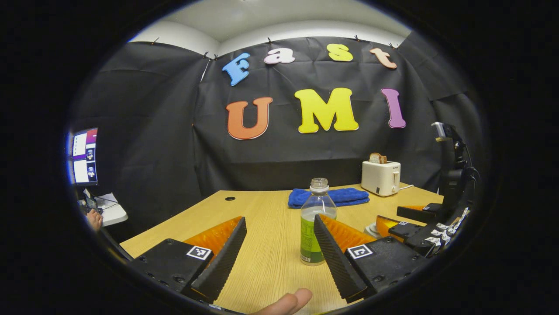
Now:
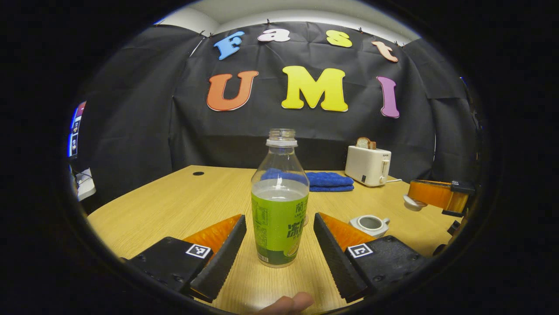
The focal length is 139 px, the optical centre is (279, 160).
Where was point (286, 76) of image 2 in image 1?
[299, 101]
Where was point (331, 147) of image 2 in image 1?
[347, 164]
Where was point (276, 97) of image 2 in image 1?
[292, 122]
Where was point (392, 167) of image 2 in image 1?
[403, 175]
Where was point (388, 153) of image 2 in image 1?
[398, 165]
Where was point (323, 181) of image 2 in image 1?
[343, 197]
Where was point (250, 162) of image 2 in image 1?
[277, 185]
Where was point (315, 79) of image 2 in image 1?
[326, 101]
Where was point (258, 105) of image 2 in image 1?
[277, 132]
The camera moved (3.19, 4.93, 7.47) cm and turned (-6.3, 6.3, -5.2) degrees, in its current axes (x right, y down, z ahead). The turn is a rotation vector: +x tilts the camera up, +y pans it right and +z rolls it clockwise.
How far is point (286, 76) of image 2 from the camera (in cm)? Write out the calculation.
In image 1: (299, 101)
Lens distortion: too large to triangulate
Depth by eye ~ 58.8 cm
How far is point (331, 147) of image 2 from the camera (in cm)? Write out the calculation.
In image 1: (347, 164)
Lens distortion: too large to triangulate
Depth by eye ~ 63.7 cm
